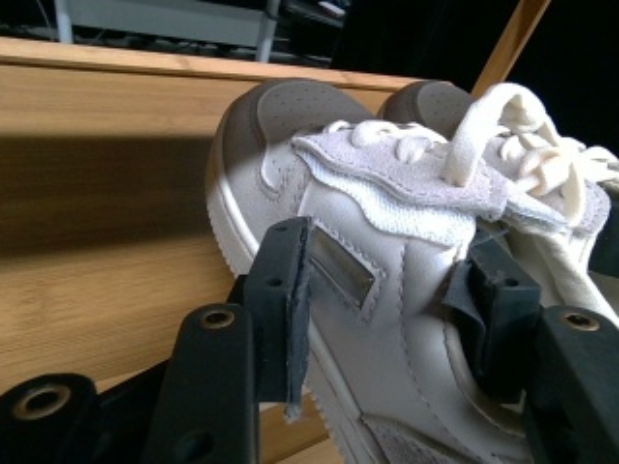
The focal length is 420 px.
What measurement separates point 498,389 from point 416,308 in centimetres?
2.1

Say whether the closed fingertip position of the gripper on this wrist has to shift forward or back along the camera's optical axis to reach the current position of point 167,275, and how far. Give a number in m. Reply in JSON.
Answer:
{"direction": "forward", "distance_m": 0.044}

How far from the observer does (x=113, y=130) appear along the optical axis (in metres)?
0.209

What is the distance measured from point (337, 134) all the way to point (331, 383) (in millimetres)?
63

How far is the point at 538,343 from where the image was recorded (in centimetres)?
6.9

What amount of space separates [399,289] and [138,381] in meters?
0.050

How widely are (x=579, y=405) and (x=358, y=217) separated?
2.17 inches

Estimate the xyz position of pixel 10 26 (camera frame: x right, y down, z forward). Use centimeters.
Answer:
(-120.7, -83.6, 178.3)

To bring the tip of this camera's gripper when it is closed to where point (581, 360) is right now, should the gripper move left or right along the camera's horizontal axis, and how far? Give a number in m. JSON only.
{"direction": "right", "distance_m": 0.021}

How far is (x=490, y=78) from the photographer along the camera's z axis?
0.346 metres

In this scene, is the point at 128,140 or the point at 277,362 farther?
the point at 128,140

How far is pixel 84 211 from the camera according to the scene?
0.551 feet

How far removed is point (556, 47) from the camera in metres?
0.312

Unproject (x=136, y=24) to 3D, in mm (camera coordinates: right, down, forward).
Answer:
(-695, -840, 1738)

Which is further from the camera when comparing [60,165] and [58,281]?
[60,165]

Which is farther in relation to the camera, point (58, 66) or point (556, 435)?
point (58, 66)

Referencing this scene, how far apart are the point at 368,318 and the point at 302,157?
45 millimetres

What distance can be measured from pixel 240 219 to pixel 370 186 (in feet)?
0.139

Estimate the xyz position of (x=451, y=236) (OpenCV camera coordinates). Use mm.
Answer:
(30, 1, 87)

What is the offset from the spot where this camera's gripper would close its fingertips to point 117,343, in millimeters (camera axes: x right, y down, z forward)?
(-77, 27, 21)

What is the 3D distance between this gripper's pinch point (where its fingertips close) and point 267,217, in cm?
3.1

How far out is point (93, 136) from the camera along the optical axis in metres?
0.202

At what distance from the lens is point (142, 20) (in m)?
1.726

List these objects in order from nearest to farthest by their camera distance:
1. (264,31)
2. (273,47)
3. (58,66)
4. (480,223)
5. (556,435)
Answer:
(556,435) < (480,223) < (58,66) < (264,31) < (273,47)

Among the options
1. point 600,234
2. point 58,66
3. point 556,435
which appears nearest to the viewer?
point 556,435

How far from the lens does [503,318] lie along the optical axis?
72 millimetres

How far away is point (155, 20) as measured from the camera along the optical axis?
5.728ft
